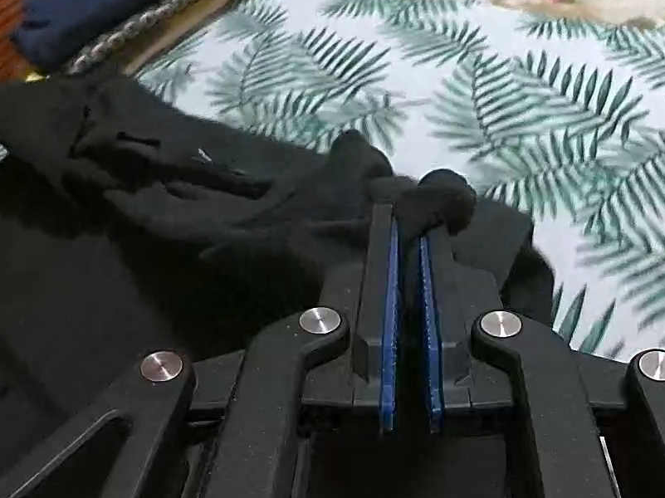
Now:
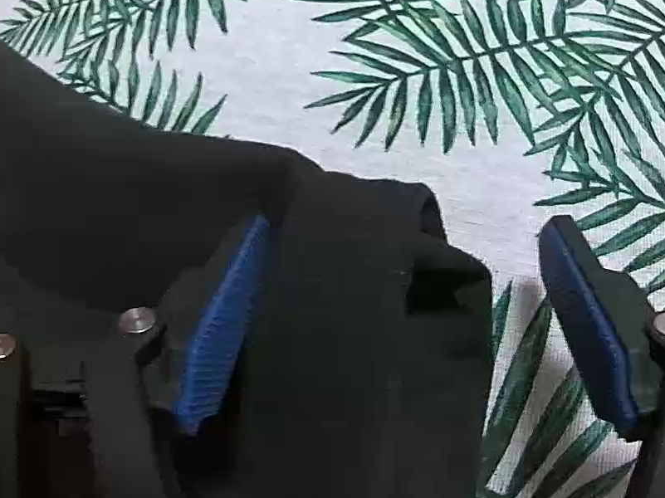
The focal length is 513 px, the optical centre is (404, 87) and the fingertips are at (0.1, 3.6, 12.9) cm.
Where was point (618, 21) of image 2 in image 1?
[628, 150]
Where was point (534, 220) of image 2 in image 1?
[573, 257]
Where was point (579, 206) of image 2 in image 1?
[598, 251]
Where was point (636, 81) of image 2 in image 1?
[636, 185]
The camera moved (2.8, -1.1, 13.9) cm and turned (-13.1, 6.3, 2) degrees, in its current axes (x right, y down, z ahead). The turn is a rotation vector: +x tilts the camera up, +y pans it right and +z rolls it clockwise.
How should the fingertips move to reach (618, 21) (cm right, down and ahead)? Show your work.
Match in image 1: (628, 150)
Lens distortion: too large to triangulate
Depth ≈ 19.0 cm
Right of the camera ≈ 8.5 cm
Down from the camera ≈ -2.6 cm
Offset = (right, down, depth) − fingertips = (8.5, -2.6, 19.0) − (0.1, 3.6, 12.9) = (8.4, -6.2, 6.1) cm
Between the fingers? no
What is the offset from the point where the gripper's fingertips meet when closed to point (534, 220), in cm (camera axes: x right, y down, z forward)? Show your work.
Match in image 1: (573, 257)
Lens distortion: too large to triangulate
Depth ≈ 14.1 cm
Right of the camera ≈ 3.8 cm
Down from the camera ≈ 3.8 cm
Offset = (right, down, depth) − fingertips = (3.8, 3.8, 14.1) − (0.1, 3.6, 12.9) = (3.7, 0.2, 1.2) cm
Between the fingers? maybe
